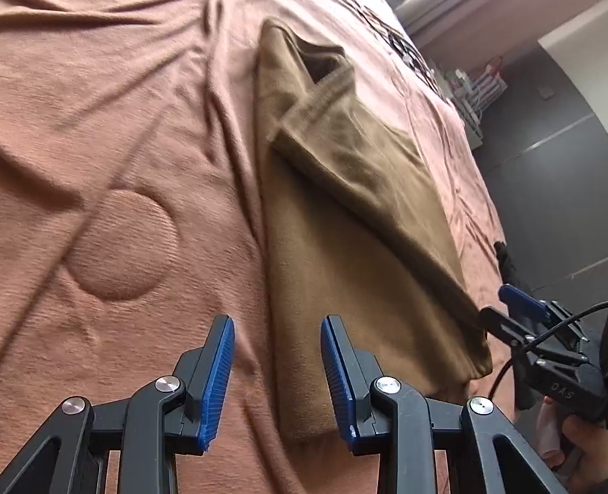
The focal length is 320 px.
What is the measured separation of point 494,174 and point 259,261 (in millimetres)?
1838

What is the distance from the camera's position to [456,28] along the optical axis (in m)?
1.30

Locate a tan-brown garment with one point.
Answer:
[350,202]

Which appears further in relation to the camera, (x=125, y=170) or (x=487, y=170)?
(x=487, y=170)

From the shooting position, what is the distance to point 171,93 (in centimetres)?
18.3

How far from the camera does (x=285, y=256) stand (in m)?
0.18

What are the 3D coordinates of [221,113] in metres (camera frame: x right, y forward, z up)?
(-0.055, 0.198, 0.090)

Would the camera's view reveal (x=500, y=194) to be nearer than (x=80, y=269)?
No

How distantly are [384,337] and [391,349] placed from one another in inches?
0.41

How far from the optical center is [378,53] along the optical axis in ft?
1.72

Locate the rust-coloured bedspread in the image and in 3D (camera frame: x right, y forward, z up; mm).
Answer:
(38, 113), at (-135, 112, 69)

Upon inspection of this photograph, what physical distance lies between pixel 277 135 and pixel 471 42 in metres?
1.88

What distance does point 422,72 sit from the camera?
0.74 m

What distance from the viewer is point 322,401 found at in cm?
15.2

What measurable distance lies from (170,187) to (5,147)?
0.09 meters

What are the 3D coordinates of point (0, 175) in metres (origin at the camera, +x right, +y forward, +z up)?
(-0.134, 0.092, 0.031)

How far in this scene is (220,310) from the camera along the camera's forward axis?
0.16m

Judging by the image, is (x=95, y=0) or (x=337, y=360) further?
(x=95, y=0)

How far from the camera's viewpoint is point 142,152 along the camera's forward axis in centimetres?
15.5
